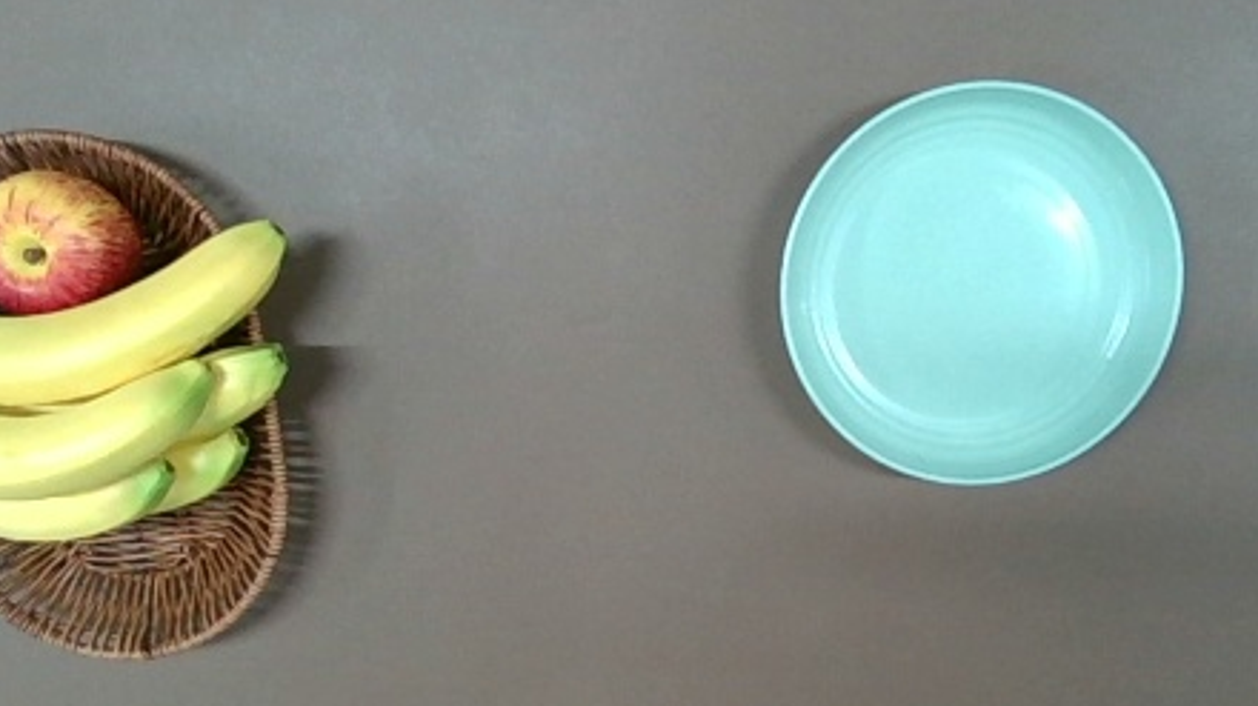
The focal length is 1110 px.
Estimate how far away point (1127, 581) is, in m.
0.603
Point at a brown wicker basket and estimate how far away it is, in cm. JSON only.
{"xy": [138, 593], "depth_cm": 61.6}
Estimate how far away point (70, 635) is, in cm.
60.6
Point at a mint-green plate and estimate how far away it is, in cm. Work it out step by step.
Location: (982, 258)
Edge pixels: (837, 428), (1128, 137)
Apparent size = √((1128 − 837)² + (428 − 137)²) = 412 px
Physical size ≈ 19.8 cm
Distance = focal length × physical size / apparent size = 1110 × 19.8 / 412 = 53.3 cm
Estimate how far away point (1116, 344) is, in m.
0.563
